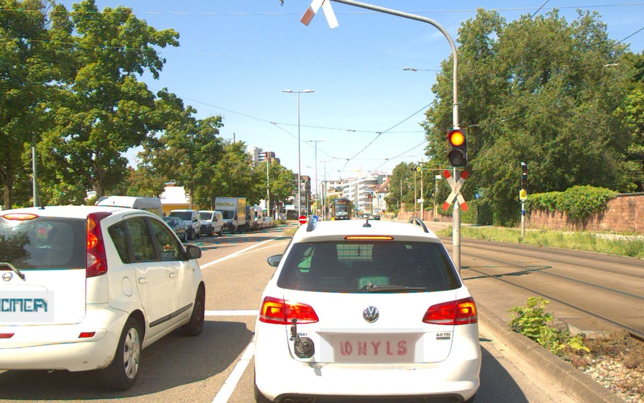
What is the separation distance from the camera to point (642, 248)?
60.7 feet

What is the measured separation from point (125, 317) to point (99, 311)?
24 centimetres

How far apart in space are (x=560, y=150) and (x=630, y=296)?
41.8 metres

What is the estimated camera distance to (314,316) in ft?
14.7

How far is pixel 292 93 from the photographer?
49219 mm

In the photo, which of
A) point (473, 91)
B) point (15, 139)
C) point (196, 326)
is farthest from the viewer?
point (473, 91)

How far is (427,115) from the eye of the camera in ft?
195

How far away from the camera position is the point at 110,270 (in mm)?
5538

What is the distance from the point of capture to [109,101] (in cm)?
3853

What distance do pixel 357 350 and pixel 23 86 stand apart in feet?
83.7

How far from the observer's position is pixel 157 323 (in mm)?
6350

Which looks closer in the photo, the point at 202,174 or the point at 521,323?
the point at 521,323

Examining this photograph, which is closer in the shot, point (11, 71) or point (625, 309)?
point (625, 309)

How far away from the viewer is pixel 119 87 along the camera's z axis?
33.6 metres

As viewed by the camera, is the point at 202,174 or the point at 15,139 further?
the point at 202,174

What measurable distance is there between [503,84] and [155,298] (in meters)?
53.2

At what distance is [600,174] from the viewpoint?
5515 cm

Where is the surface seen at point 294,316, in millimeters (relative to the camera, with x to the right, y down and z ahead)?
(-186, 754, 4536)

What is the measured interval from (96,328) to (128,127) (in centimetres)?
2958

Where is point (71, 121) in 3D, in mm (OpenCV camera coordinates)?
(-11753, -3546, 31532)

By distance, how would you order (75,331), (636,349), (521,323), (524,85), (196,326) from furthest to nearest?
1. (524,85)
2. (196,326)
3. (521,323)
4. (636,349)
5. (75,331)

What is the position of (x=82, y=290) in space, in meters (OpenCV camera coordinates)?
(-1.91, 0.68, 5.35)

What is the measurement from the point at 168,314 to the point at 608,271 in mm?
11208
